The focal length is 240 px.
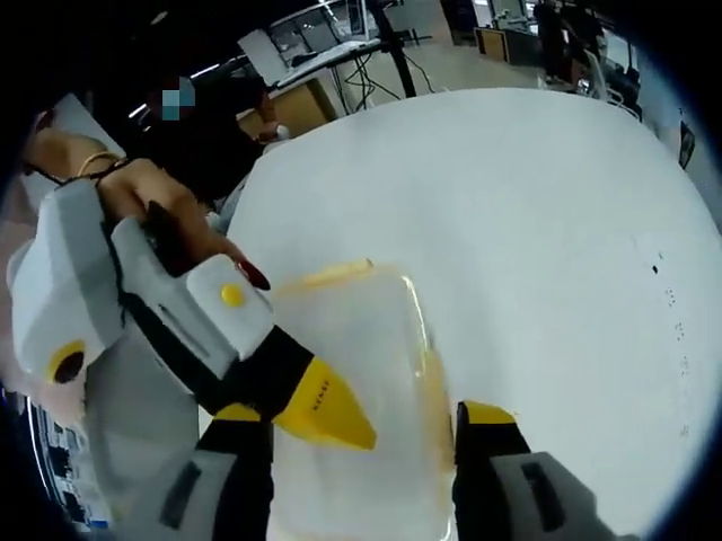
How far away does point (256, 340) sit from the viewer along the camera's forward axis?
2.64 inches

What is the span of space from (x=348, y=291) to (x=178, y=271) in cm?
17.1

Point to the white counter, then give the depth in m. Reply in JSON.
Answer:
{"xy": [543, 227], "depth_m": 0.182}

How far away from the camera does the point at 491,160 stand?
0.784 ft

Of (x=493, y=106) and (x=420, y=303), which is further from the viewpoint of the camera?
(x=493, y=106)

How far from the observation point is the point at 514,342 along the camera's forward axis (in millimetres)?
155

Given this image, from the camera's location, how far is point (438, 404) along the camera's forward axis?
15.7 cm

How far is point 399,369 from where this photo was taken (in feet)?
0.586

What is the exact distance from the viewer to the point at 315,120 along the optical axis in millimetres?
1456

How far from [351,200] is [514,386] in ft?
0.866

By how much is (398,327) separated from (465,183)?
0.597ft

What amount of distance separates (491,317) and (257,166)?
54.2 cm

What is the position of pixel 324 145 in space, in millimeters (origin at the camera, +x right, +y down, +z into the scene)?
(-72, -266, 379)

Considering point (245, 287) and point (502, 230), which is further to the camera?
point (502, 230)

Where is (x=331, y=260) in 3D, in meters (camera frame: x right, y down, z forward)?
(-0.034, -0.029, 0.248)

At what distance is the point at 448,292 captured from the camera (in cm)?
19.2

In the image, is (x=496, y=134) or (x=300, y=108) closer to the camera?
(x=496, y=134)

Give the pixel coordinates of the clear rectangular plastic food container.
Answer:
(355, 373)

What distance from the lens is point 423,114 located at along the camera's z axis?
1.100ft
